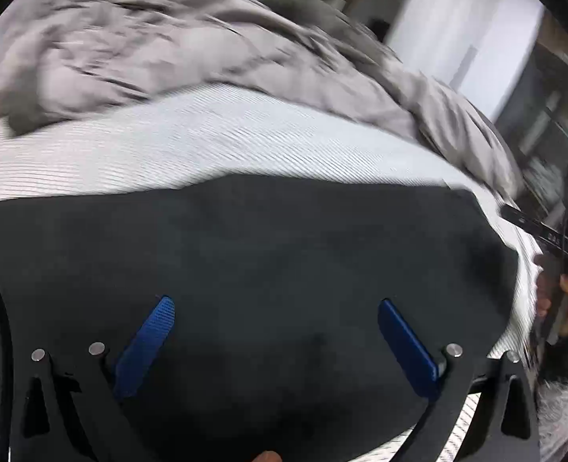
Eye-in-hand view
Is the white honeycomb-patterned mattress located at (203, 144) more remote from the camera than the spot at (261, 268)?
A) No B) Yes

B) Yes

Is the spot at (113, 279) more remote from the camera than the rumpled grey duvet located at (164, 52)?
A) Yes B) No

B) No

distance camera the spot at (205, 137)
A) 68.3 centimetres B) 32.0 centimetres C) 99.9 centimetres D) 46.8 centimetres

B) 32.0 centimetres

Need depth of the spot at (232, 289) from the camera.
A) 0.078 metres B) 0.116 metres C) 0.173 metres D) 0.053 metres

C) 0.173 metres

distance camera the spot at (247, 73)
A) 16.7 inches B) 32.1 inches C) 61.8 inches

A) 16.7 inches

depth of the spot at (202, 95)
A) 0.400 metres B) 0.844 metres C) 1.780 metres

A) 0.400 metres

